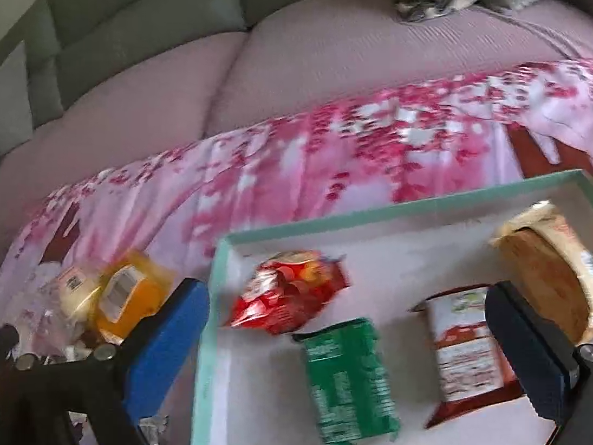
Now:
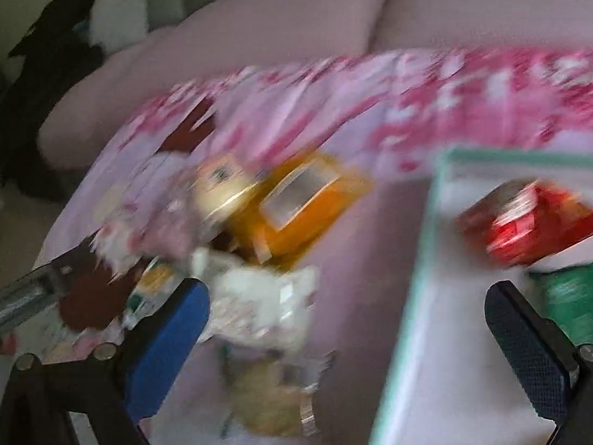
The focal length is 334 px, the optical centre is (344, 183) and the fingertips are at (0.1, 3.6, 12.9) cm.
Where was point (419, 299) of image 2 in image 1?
[207, 370]
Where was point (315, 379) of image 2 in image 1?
[155, 438]
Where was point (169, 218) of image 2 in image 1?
[48, 323]
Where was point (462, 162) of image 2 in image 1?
[240, 245]
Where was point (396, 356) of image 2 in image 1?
[191, 416]
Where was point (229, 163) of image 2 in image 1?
[79, 272]
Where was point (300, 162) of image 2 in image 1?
[121, 266]
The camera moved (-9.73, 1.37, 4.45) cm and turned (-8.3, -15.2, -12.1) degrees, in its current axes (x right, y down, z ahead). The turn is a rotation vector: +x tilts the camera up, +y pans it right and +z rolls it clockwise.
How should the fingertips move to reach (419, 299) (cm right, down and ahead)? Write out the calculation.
Same point in image 1: (207, 370)
Lens distortion: too large to triangulate
Depth by eye ≈ 17.5 cm
Right of the camera ≈ 4.2 cm
Down from the camera ≈ 6.4 cm
Offset = (right, down, depth) − fingertips = (4.2, 6.4, 17.5) − (0.1, 3.6, 12.9) = (4.1, 2.8, 4.6) cm
Between the fingers? no
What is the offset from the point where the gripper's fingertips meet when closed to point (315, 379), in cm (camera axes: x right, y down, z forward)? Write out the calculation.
Same point in image 1: (155, 438)
Lens distortion: too large to triangulate
Depth by eye ≈ 16.6 cm
Right of the camera ≈ -1.7 cm
Down from the camera ≈ 11.1 cm
Offset = (right, down, depth) − fingertips = (-1.7, 11.1, 16.6) − (0.1, 3.6, 12.9) = (-1.8, 7.5, 3.7) cm
Between the fingers? no
